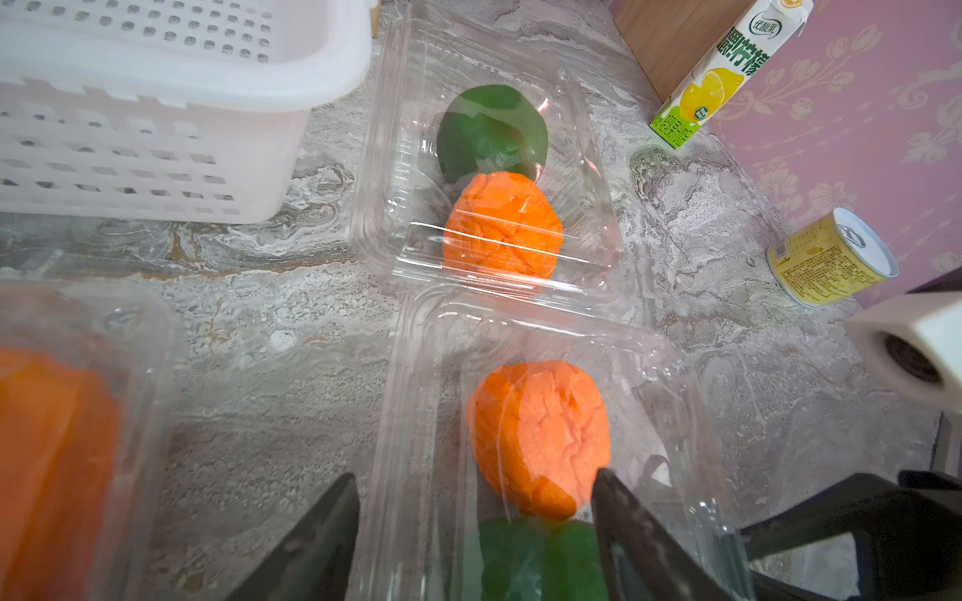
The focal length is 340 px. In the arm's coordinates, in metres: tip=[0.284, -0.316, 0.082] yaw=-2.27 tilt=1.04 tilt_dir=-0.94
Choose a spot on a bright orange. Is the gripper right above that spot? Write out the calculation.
Bright orange: at (536, 405)
Spot straight below the gripper: (417, 492)
Offset right in the picture ≈ 0.035 m
Offset up in the picture ≈ 0.030 m
Picture right, in the arm's axes = (cos(yaw), sin(yaw)) = (cos(-2.27), sin(-2.27)) = (-0.644, -0.765)
Picture up, in the arm's axes = (-sin(yaw), cos(yaw)) = (0.765, -0.644)
Move = offset right · picture right + offset up · picture up = 0.035 · (-0.644, -0.765) + 0.030 · (0.765, -0.644) = (0.000, -0.046) m
Target = tip + move = (0.284, -0.316) + (0.000, -0.046) = (0.284, -0.362) m
Length of the move = √(0.000² + (-0.046)²) = 0.046 m
Lined up (within 0.02 m)? 0.046 ≥ 0.02, so no
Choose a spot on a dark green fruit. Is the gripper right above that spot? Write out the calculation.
Dark green fruit: at (492, 132)
Spot straight below the gripper: (417, 492)
Offset right in the picture ≈ 0.017 m
Offset up in the picture ≈ 0.175 m
Picture right, in the arm's axes = (cos(yaw), sin(yaw)) = (cos(-2.27), sin(-2.27)) = (-0.644, -0.765)
Picture up, in the arm's axes = (-sin(yaw), cos(yaw)) = (0.765, -0.644)
Move = offset right · picture right + offset up · picture up = 0.017 · (-0.644, -0.765) + 0.175 · (0.765, -0.644) = (0.123, -0.126) m
Target = tip + move = (0.284, -0.316) + (0.123, -0.126) = (0.407, -0.442) m
Length of the move = √(0.123² + (-0.126)²) = 0.176 m
Lined up (within 0.02 m)? 0.176 ≥ 0.02, so no
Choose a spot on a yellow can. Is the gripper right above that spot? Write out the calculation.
Yellow can: at (833, 259)
Spot straight below the gripper: (417, 492)
Offset right in the picture ≈ 0.366 m
Offset up in the picture ≈ 0.180 m
Picture right, in the arm's axes = (cos(yaw), sin(yaw)) = (cos(-2.27), sin(-2.27)) = (-0.644, -0.765)
Picture up, in the arm's axes = (-sin(yaw), cos(yaw)) = (0.765, -0.644)
Move = offset right · picture right + offset up · picture up = 0.366 · (-0.644, -0.765) + 0.180 · (0.765, -0.644) = (-0.098, -0.396) m
Target = tip + move = (0.284, -0.316) + (-0.098, -0.396) = (0.186, -0.712) m
Length of the move = √((-0.098)² + (-0.396)²) = 0.408 m
Lined up (within 0.02 m)? 0.408 ≥ 0.02, so no
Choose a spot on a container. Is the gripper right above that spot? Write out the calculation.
Container: at (442, 55)
Spot straight below the gripper: (417, 492)
Offset right in the picture ≈ -0.007 m (measured in the arm's xy plane; from this camera angle, the point appears right of the landing spot)
Offset up in the picture ≈ 0.333 m
Picture right, in the arm's axes = (cos(yaw), sin(yaw)) = (cos(-2.27), sin(-2.27)) = (-0.644, -0.765)
Picture up, in the arm's axes = (-sin(yaw), cos(yaw)) = (0.765, -0.644)
Move = offset right · picture right + offset up · picture up = -0.007 · (-0.644, -0.765) + 0.333 · (0.765, -0.644) = (0.259, -0.209) m
Target = tip + move = (0.284, -0.316) + (0.259, -0.209) = (0.543, -0.525) m
Length of the move = √(0.259² + (-0.209)²) = 0.333 m
Lined up (within 0.02 m)? 0.333 ≥ 0.02, so no
